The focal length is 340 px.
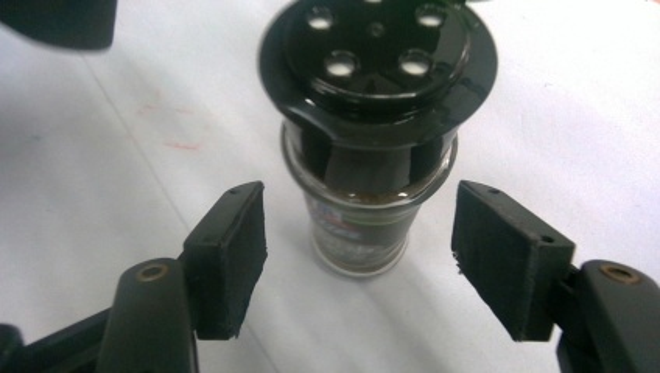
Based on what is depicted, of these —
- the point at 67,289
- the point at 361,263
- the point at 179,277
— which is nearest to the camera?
the point at 179,277

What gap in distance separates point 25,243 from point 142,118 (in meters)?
0.081

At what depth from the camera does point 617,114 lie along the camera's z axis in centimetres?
17.4

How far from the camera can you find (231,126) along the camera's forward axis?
182 millimetres

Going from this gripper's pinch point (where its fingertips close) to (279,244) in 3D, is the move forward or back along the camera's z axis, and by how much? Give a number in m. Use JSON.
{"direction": "forward", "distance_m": 0.038}

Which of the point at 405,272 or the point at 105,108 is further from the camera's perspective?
the point at 105,108

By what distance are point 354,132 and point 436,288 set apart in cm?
10.5

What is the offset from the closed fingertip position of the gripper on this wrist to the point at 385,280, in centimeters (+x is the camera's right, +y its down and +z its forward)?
(1.5, 3.3, 2.9)

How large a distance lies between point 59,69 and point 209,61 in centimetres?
9.4

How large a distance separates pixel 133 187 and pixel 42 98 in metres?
0.093

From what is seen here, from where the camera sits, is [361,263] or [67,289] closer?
[361,263]

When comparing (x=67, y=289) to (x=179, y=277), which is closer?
(x=179, y=277)

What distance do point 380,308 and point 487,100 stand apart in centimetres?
12.5

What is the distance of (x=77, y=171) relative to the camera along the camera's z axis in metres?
0.174

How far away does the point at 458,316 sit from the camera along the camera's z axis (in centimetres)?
13.4

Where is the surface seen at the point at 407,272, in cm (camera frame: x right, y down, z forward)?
(3.3, 3.7, 14.2)

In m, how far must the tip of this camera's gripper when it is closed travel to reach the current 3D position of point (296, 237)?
0.049

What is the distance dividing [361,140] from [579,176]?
0.503 ft

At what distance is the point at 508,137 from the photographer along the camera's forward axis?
171 mm

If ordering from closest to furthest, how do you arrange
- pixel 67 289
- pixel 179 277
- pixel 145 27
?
pixel 179 277, pixel 67 289, pixel 145 27

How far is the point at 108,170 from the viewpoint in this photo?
0.568 feet

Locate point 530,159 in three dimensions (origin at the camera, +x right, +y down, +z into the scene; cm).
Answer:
(9.8, -1.3, 16.4)

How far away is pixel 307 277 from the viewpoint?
5.65 inches

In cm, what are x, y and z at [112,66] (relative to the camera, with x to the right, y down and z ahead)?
(-13.4, -7.4, 20.8)

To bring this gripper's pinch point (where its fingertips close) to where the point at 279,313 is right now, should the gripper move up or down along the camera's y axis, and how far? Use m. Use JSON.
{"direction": "down", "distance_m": 0.045}

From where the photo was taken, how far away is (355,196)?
7.4cm

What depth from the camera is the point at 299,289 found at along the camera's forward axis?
0.464ft
